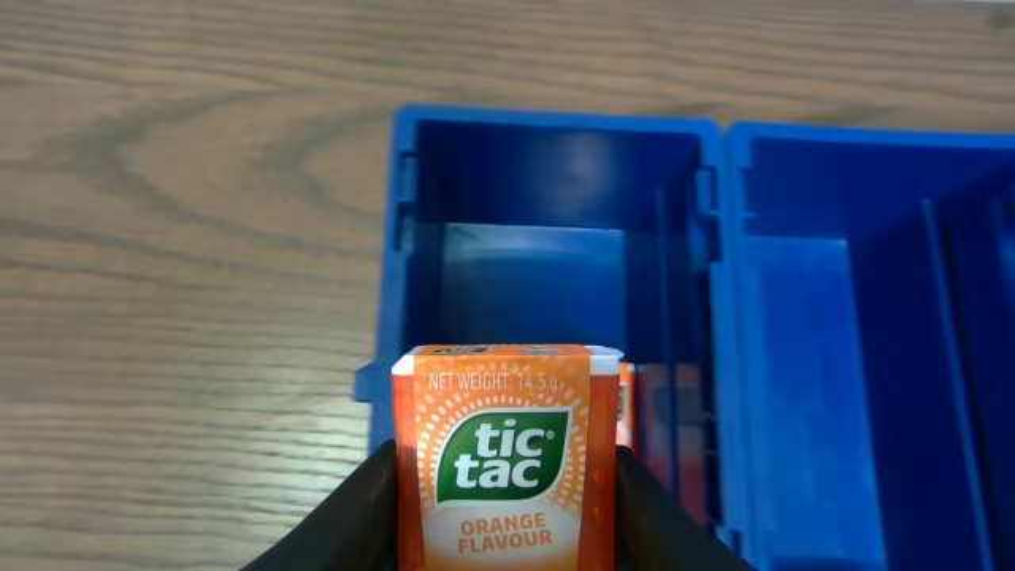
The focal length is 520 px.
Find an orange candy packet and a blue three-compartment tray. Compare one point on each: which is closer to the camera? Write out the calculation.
Orange candy packet: pixel (505, 406), depth ≈ 7.3 cm
Blue three-compartment tray: pixel (784, 254), depth ≈ 22.7 cm
Compare the depths: 7.3 < 22.7
Closer to the camera: orange candy packet
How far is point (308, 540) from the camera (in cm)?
6.4
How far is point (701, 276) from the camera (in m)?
0.15
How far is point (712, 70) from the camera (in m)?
0.25
